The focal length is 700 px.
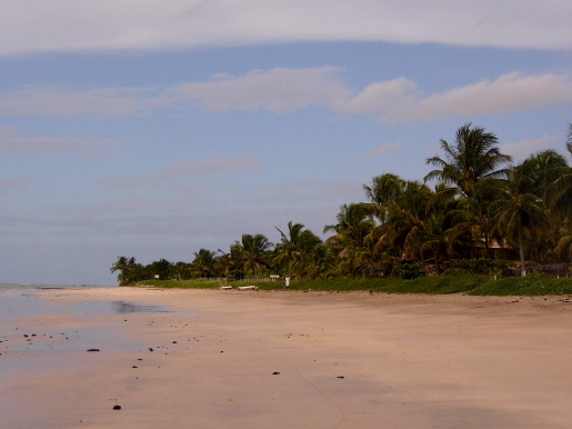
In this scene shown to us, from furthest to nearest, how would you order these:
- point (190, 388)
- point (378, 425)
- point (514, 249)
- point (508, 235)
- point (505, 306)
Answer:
point (514, 249)
point (508, 235)
point (505, 306)
point (190, 388)
point (378, 425)

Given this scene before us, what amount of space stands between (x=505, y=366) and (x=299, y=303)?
31.2 meters

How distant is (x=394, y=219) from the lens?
166 ft

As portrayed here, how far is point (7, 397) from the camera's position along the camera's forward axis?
10042 mm

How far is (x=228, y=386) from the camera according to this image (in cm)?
1082

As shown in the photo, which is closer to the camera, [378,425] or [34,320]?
[378,425]

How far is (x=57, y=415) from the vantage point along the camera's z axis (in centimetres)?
873

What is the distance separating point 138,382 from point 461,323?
1350cm

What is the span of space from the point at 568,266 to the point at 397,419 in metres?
44.4

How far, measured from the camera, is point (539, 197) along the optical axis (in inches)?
1689

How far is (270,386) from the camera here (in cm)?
1072

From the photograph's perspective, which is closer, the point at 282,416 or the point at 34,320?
the point at 282,416

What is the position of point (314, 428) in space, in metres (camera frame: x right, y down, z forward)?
(0.31, 2.34, 7.76)

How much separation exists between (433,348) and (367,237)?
127ft

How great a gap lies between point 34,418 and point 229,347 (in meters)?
8.56

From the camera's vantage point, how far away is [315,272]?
6705cm

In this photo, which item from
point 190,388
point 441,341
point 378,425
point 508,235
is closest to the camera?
point 378,425

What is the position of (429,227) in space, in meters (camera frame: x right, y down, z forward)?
(9.66, 0.86, 47.83)

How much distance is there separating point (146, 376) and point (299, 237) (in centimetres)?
6437

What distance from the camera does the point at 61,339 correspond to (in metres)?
19.8

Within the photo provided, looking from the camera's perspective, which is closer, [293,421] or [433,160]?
[293,421]

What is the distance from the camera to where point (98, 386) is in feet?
36.0

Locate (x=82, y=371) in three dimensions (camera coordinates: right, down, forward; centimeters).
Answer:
(-368, 285, 1269)
